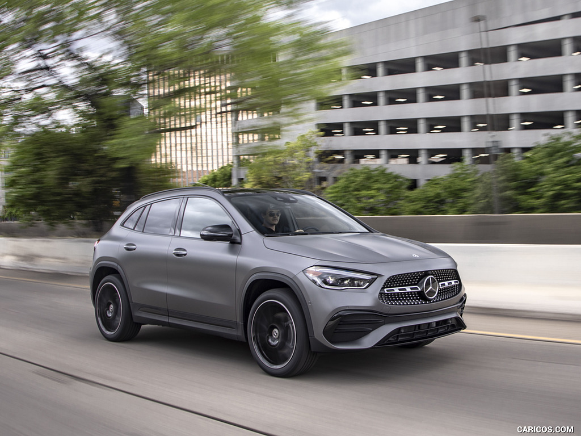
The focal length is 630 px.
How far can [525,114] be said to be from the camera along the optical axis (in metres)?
57.8

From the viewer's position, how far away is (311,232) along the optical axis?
6012mm

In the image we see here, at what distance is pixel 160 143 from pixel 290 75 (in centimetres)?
347

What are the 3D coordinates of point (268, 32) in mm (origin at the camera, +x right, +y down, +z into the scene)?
(-496, -4204, 14312)

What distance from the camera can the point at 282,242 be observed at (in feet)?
18.0

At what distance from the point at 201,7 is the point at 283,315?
10.2m

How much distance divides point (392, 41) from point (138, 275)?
6207cm

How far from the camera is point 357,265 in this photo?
5.04 metres

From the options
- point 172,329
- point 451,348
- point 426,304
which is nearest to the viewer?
point 426,304

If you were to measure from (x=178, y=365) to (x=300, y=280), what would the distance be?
172 cm

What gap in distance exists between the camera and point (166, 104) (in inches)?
566

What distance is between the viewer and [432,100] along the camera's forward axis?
6375 cm

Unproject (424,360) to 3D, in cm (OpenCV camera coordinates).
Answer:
(125, 133, 589)

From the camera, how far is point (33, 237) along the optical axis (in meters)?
21.7

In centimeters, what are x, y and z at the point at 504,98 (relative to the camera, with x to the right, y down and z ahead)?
(1984, -1106, 5841)

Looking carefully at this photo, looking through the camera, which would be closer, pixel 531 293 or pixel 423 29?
pixel 531 293

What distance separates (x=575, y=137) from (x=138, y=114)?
19.5m

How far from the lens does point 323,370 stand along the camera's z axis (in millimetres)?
5555

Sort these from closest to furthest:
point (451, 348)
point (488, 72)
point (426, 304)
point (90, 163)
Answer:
point (426, 304)
point (451, 348)
point (90, 163)
point (488, 72)

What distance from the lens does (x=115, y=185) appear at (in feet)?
60.1

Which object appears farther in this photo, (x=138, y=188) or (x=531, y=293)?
(x=138, y=188)

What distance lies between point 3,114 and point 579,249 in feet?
48.2

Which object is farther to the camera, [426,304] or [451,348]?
[451,348]
